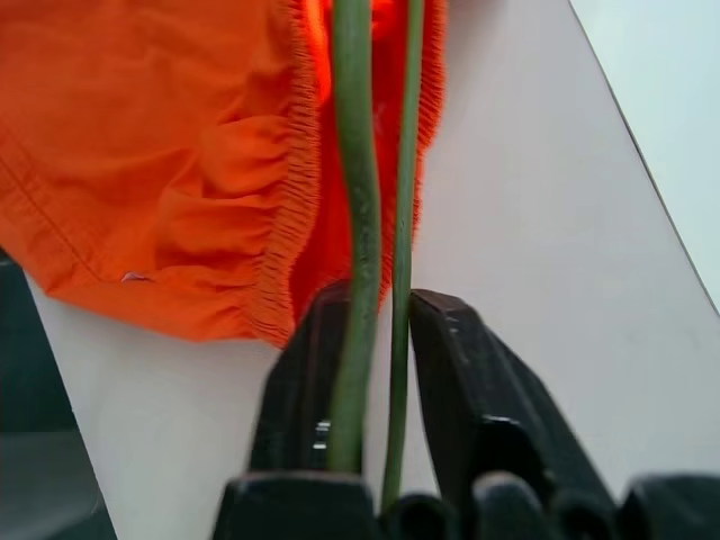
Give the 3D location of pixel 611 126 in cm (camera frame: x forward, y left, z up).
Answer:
(30.2, -17.6, 9.8)

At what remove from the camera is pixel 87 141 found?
20.7 centimetres

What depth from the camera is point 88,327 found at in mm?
191

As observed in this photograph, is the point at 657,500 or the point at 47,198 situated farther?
the point at 47,198

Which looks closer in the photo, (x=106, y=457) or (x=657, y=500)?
(x=657, y=500)

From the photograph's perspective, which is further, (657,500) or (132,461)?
(132,461)

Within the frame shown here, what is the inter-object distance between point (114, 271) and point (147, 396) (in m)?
0.058

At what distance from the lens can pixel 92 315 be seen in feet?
0.631

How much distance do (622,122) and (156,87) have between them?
29.9 cm

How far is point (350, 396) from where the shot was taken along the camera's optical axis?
6.3 centimetres

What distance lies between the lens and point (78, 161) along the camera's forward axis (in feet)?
0.666

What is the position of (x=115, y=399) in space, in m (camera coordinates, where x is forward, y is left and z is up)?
(0.189, 0.103, -0.056)

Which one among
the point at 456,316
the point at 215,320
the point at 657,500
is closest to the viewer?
the point at 657,500

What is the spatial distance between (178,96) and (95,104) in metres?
0.039

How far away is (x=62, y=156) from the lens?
0.202 metres

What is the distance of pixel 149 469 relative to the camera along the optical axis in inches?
7.42

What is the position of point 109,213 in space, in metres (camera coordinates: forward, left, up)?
(0.206, 0.115, 0.026)

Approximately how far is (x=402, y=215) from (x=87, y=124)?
18.9 centimetres

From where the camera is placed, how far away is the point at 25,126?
200 millimetres

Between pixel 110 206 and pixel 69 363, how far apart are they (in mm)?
73

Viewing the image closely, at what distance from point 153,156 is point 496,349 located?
19.6 cm

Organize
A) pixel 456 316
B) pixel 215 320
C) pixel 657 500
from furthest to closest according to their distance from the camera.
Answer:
pixel 215 320, pixel 456 316, pixel 657 500

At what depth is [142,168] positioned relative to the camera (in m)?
0.209
